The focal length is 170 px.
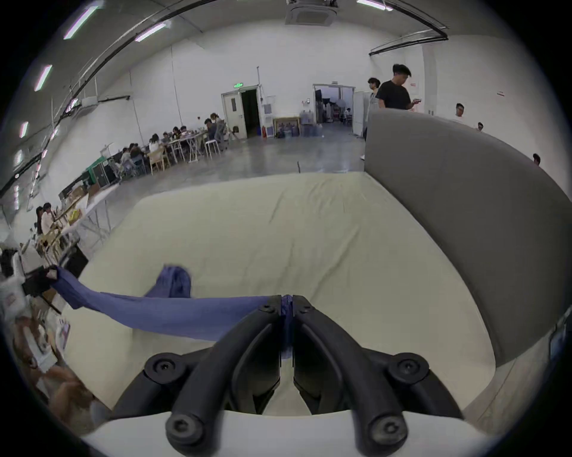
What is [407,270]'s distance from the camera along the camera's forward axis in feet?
1.562

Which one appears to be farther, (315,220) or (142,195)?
(142,195)

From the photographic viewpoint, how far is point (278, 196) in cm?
91.9

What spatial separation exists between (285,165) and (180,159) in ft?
13.848

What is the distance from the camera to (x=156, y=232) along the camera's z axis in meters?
0.756

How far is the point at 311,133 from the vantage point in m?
5.584

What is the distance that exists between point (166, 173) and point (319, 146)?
14.207 feet

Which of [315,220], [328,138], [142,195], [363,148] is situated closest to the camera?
[315,220]

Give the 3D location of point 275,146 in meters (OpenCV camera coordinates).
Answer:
(-0.307, -2.434, 4.628)

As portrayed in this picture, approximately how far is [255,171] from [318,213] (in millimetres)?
2434

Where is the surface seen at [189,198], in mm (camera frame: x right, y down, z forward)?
(-661, -207, 1027)

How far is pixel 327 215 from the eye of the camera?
0.748 meters

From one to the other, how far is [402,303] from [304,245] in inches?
15.27

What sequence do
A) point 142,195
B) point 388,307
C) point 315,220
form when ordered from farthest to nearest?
point 142,195, point 315,220, point 388,307

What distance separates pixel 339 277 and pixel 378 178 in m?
0.845

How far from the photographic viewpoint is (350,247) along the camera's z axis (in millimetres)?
589

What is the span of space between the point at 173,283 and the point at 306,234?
529 millimetres

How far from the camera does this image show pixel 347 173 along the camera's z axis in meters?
1.150

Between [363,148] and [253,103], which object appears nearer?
[363,148]

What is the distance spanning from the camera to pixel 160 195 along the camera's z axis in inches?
45.67

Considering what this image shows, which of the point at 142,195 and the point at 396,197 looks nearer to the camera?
the point at 396,197

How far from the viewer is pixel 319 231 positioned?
666mm

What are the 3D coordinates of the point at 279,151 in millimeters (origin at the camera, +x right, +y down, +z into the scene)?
(-163, -2031, 4138)
